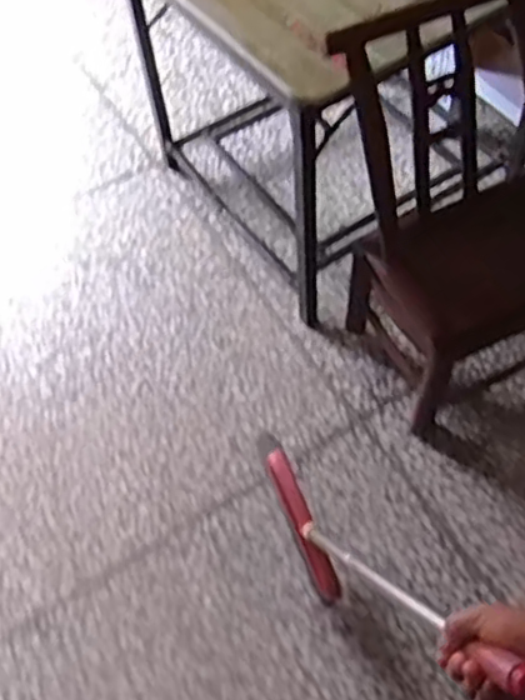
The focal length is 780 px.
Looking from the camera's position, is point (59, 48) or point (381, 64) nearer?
point (381, 64)

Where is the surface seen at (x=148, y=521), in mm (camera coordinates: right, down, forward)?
(-211, 316, 1481)

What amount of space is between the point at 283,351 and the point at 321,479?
28.7cm

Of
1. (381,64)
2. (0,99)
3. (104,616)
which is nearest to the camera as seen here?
(381,64)

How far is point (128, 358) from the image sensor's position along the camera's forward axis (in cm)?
166.1

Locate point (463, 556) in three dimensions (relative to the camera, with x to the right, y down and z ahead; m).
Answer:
(0.352, 0.360, 1.395)

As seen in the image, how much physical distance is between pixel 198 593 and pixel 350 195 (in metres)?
0.957

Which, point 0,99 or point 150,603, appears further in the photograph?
point 0,99

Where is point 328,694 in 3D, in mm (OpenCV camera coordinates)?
(107, 555, 1312)

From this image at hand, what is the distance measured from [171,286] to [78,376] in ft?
0.952

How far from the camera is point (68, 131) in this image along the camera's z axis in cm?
206.1

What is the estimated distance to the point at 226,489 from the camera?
1497mm

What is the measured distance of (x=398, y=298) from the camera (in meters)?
1.306

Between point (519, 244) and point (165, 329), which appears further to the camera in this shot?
point (165, 329)

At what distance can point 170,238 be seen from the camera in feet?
6.005

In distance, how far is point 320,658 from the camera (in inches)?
52.83

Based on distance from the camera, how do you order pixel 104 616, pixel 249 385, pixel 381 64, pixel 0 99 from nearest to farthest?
pixel 381 64 → pixel 104 616 → pixel 249 385 → pixel 0 99

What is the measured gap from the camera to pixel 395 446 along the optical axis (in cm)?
152.1

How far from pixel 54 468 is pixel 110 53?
1.234 meters

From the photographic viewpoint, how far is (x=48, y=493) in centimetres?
152.1

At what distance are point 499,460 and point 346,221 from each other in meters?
0.664

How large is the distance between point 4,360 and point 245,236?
1.919ft

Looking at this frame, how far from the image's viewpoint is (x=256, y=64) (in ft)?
4.017
